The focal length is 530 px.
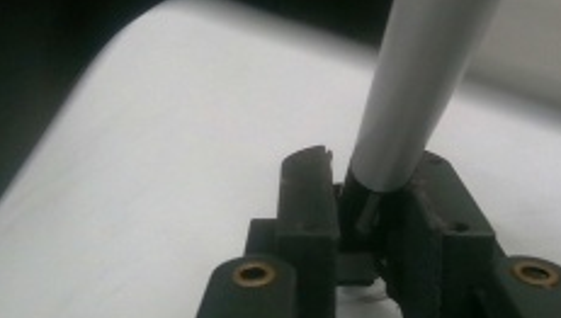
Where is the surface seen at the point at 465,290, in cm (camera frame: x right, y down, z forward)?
(2.6, 1.9, 7.3)

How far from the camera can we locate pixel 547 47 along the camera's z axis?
1.451 metres

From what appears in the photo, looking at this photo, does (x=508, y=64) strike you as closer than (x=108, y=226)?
No

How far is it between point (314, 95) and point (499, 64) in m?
1.602

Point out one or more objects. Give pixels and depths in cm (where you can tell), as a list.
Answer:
- whiteboard [166,137]: 17.3 cm
- marker [431,27]

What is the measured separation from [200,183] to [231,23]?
59 millimetres

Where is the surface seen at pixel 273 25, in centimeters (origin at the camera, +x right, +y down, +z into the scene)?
(-0.2, -4.3, 17.1)

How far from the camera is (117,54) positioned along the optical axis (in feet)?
0.678

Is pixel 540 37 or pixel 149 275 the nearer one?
pixel 149 275

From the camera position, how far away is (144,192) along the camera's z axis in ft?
0.551

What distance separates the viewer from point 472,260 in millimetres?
72

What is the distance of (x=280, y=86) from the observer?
158 millimetres

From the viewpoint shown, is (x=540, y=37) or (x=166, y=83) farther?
(x=540, y=37)

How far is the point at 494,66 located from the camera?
5.229 feet

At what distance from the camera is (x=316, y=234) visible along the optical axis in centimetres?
7.6

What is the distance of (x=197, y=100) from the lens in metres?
0.173

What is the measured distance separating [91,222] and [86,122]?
0.139 feet
